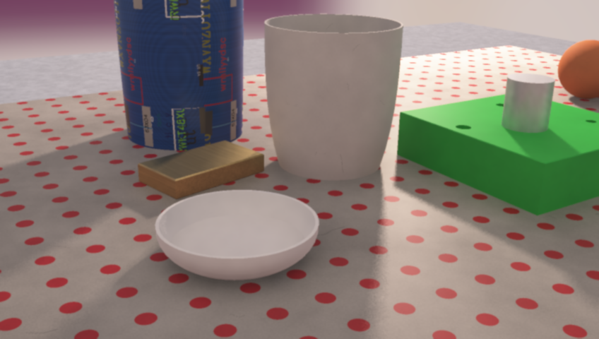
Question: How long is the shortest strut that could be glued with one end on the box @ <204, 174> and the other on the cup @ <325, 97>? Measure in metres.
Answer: around 0.011 m

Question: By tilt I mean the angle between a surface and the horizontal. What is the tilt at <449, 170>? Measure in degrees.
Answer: around 90°

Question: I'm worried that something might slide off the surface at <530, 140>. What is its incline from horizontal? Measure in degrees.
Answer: around 0°

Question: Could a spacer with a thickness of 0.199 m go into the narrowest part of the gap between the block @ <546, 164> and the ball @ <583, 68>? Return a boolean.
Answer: false

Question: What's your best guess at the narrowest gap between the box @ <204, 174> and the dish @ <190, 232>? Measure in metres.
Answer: around 0.036 m

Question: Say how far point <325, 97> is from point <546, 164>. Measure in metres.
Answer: around 0.134 m

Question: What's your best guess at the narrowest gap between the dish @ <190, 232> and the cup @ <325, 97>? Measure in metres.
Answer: around 0.064 m

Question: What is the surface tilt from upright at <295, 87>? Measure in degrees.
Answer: around 2°

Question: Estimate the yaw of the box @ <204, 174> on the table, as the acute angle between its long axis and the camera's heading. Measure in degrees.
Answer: around 45°

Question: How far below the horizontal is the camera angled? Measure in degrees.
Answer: around 20°

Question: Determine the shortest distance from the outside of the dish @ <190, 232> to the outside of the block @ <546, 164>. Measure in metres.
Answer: around 0.128 m

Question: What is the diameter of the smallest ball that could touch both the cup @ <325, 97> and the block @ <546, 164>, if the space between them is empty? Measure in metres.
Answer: around 0.011 m

